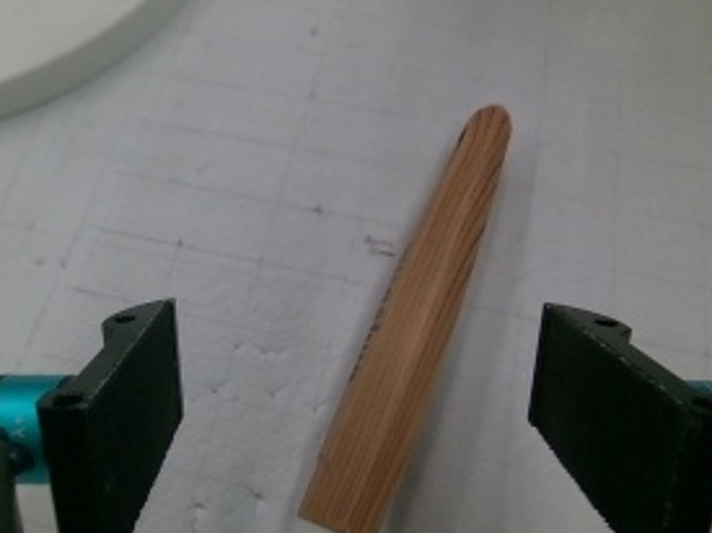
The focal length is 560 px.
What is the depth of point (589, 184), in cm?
16.3
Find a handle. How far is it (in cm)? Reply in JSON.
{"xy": [415, 327], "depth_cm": 12.5}
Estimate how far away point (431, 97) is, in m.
0.18
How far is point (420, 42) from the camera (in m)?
0.18
